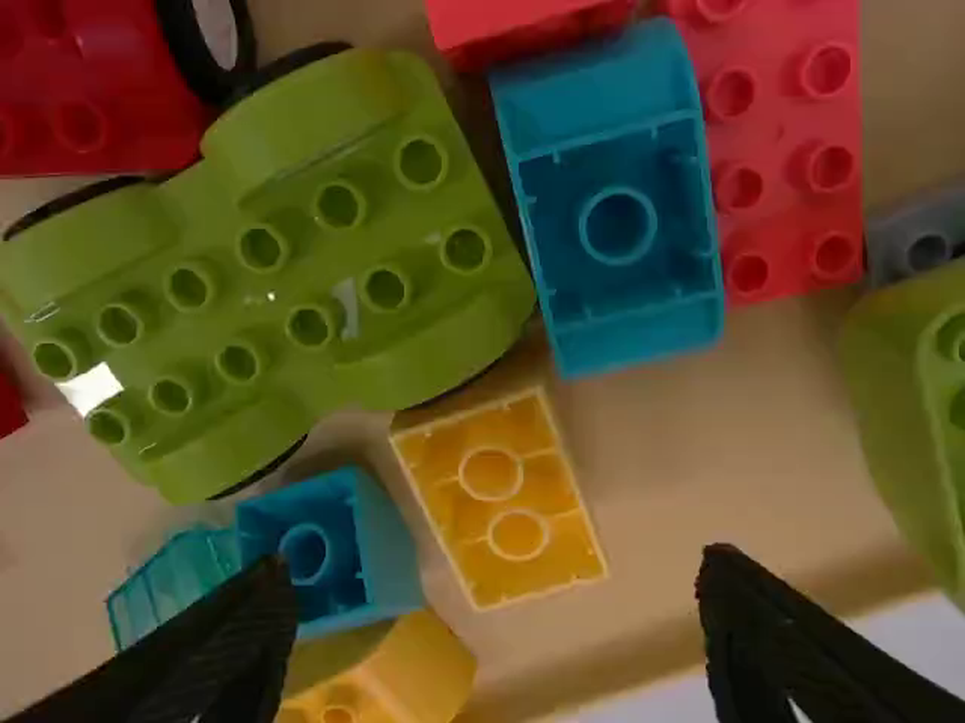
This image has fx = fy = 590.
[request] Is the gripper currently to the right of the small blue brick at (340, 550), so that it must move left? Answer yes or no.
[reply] Yes.
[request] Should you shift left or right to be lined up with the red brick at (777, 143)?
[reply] Right, that's it.
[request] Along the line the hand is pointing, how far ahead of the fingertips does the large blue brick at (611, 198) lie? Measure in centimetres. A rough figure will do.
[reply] The large blue brick at (611, 198) is 4 centimetres ahead.
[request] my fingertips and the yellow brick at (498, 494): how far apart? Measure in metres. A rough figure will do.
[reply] Around 0.03 metres, I'd say.
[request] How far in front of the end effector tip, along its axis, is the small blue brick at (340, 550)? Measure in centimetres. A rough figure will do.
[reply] Estimated 3 centimetres.
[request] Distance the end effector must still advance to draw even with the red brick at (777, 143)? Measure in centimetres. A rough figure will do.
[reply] 4 centimetres in the pointing direction.
